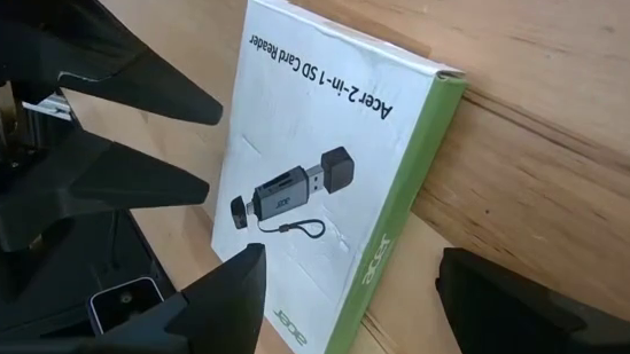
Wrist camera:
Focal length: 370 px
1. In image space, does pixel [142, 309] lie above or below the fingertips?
Pixel [142, 309] appears below the fingertips in the image.
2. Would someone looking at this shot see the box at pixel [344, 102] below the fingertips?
No.
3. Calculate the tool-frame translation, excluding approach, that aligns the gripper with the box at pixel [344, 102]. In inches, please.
The gripper should go 0.2 in left and 1.7 in up.
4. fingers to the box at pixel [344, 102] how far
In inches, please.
Around 1.8 in to the box at pixel [344, 102].
